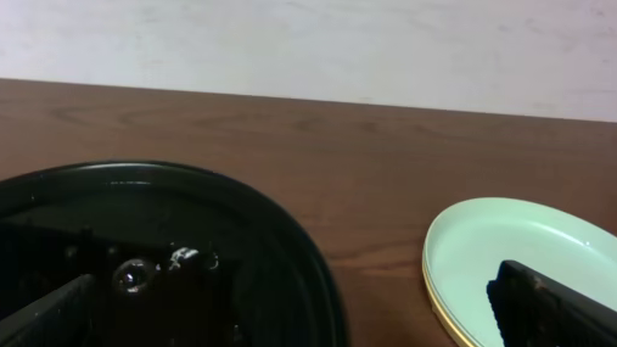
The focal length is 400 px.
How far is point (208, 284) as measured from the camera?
0.302 metres

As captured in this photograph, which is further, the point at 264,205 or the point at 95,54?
the point at 95,54

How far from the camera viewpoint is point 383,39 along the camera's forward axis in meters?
0.580

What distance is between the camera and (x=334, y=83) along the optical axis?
0.615m

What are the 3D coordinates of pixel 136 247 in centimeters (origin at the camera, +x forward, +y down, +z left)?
(32.3, 6.2, 14.3)

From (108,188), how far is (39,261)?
94 mm

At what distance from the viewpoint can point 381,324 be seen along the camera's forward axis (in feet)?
0.954

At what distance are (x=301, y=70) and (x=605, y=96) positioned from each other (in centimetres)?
48.5

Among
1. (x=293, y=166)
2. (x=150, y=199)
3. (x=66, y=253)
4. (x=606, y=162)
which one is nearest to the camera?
(x=66, y=253)

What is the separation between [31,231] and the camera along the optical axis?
323 millimetres

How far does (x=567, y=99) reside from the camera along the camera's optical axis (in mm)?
643

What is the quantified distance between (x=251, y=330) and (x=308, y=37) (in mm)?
431

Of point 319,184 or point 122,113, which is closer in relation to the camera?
point 319,184

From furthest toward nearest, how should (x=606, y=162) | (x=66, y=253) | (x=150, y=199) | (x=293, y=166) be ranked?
1. (x=606, y=162)
2. (x=293, y=166)
3. (x=150, y=199)
4. (x=66, y=253)

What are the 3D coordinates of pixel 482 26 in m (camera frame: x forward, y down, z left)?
(0.574, -0.214, -0.251)

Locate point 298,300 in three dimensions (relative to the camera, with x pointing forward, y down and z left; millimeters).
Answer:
(300, 95, 8)

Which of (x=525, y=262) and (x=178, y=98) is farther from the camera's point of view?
(x=178, y=98)

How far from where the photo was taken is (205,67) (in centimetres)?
58.7

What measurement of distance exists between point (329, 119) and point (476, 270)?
1.011 ft

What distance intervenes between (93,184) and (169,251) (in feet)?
0.386

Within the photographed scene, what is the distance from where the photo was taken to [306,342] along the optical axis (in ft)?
0.888

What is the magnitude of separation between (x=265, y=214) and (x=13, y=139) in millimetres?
334

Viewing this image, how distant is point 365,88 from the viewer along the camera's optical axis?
0.622 metres
